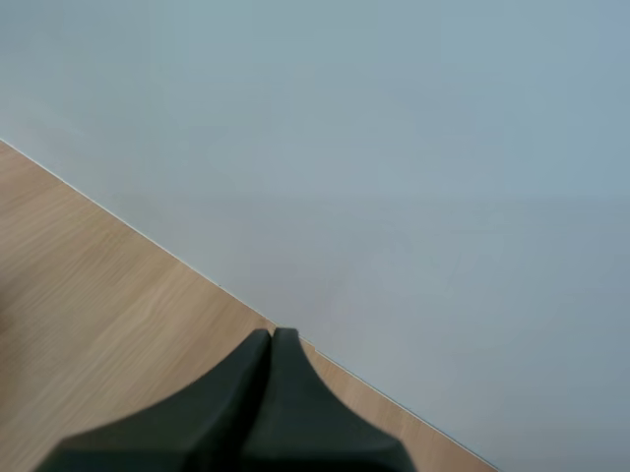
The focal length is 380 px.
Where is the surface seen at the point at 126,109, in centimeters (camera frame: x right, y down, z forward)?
(-18.5, -12.6, 36.6)

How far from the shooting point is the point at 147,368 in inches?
16.14

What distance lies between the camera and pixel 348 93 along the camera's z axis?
0.258 metres

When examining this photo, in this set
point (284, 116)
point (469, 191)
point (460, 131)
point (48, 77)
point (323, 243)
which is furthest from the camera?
point (48, 77)

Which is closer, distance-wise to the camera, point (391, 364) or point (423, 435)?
point (391, 364)

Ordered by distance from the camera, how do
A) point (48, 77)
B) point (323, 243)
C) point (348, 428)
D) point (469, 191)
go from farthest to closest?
1. point (48, 77)
2. point (323, 243)
3. point (469, 191)
4. point (348, 428)

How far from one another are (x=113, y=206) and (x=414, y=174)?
403mm

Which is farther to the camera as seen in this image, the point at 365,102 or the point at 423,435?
the point at 423,435

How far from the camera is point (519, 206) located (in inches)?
10.08

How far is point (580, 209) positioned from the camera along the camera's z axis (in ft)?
0.788

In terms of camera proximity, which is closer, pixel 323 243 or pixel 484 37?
pixel 484 37

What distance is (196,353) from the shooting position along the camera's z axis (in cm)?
43.8

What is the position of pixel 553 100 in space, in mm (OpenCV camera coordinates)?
(131, -77, 210)

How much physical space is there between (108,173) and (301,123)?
0.287 meters

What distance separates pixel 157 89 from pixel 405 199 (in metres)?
0.233

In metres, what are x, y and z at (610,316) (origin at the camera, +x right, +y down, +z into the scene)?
(0.215, 0.056, 0.277)

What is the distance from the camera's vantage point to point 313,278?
402 millimetres

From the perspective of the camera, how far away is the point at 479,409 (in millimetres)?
417

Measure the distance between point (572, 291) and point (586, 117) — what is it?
133mm

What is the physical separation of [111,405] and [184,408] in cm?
38.9

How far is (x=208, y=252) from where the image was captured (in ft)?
1.513

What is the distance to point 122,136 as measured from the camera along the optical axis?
39.5 cm

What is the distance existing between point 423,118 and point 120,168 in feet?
1.148
